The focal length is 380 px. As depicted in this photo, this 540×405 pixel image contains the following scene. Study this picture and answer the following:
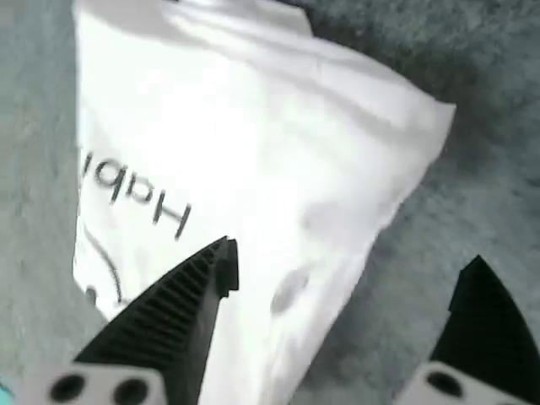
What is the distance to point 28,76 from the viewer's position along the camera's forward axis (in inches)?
8.54

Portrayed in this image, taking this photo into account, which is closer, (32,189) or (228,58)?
(228,58)

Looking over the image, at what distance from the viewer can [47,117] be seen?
223mm

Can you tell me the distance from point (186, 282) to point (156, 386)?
0.037 metres

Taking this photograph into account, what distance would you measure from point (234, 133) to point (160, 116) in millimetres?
39

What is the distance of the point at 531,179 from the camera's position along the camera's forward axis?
12.2 centimetres

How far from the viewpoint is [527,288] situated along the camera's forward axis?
13.6 centimetres

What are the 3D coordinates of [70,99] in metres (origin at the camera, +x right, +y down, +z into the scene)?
(-0.105, -0.052, 0.209)

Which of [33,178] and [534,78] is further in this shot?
[33,178]

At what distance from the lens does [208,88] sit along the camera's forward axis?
15.6cm

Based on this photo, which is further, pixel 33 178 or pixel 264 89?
pixel 33 178

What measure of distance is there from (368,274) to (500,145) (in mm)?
71

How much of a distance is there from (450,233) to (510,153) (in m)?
0.035

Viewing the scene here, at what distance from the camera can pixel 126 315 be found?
9.3 centimetres

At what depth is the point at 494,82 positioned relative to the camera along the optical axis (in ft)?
0.380

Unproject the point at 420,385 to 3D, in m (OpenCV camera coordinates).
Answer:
(0.029, 0.035, 0.072)

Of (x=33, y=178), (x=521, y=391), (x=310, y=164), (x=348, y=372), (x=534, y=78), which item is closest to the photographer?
(x=521, y=391)

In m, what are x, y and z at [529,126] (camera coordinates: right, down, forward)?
(0.080, -0.021, 0.117)

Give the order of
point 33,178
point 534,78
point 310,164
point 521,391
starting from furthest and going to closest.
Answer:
point 33,178 > point 310,164 > point 534,78 > point 521,391

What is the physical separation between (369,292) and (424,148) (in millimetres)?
69

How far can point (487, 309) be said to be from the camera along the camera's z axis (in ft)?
0.304

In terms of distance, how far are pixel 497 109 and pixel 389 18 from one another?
0.143 ft

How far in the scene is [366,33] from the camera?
126mm
